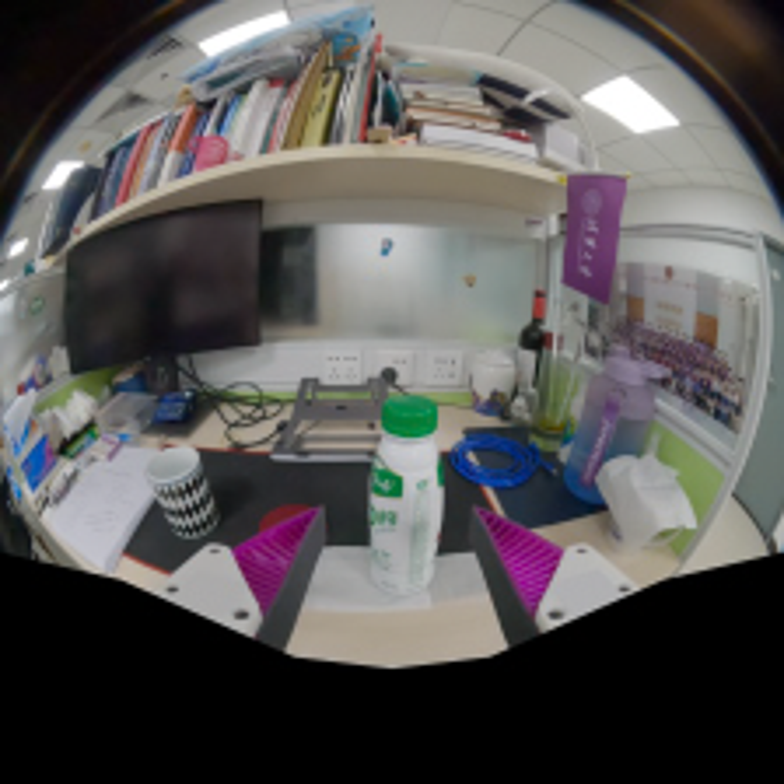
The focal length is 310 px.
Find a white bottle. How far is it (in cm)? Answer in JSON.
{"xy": [407, 477], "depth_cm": 22.3}
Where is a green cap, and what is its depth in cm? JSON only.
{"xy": [404, 418], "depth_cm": 22.0}
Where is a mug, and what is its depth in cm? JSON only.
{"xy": [176, 484], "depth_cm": 26.5}
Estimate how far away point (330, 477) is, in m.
0.45
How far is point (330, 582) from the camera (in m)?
0.27
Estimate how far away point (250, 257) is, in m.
0.54
